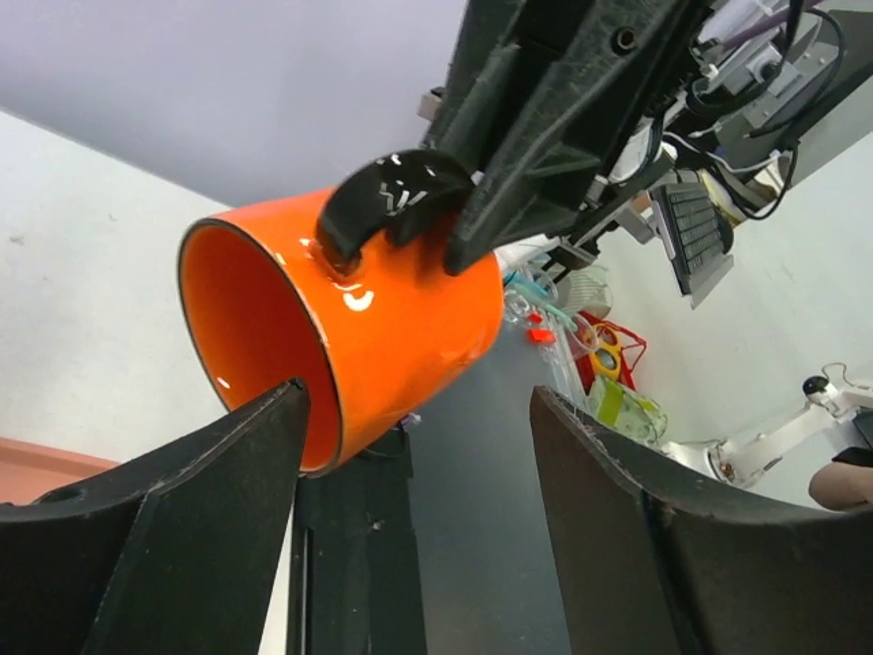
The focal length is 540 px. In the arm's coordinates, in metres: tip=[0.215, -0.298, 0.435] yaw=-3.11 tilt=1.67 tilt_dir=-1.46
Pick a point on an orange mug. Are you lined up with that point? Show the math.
Orange mug: at (377, 328)
Spot straight below the gripper: (397, 411)
Error right in the image ≈ -0.019 m
Error up in the image ≈ 0.009 m
Image right, in the arm's axes = (cos(yaw), sin(yaw)) = (cos(-3.11), sin(-3.11)) = (-1.000, -0.032)
Image up, in the arm's axes = (-sin(yaw), cos(yaw)) = (0.032, -1.000)
Move = error right * image right + error up * image up = -0.019 * (-1.000, -0.032) + 0.009 * (0.032, -1.000) = (0.019, -0.008) m
Target = tip + move = (0.215, -0.298) + (0.019, -0.008) = (0.234, -0.306) m
Length of the move = sqrt(0.019^2 + (-0.008)^2) = 0.021 m
Lined up (within 0.02 m)? 0.021 >= 0.02, so no
